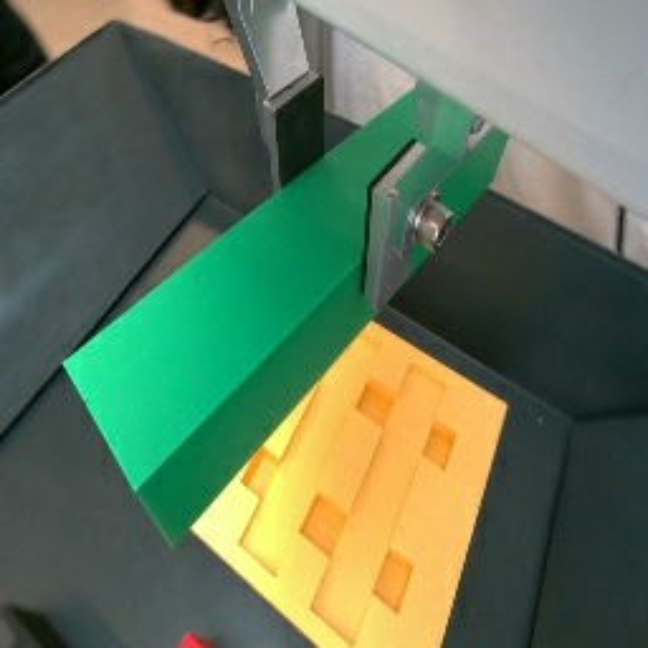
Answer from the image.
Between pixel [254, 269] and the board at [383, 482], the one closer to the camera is pixel [254, 269].
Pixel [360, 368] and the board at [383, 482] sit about 3.6 in from each other.
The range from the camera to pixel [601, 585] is 12.9 in.
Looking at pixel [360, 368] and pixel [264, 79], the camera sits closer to pixel [264, 79].
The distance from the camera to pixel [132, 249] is 20.6 in.
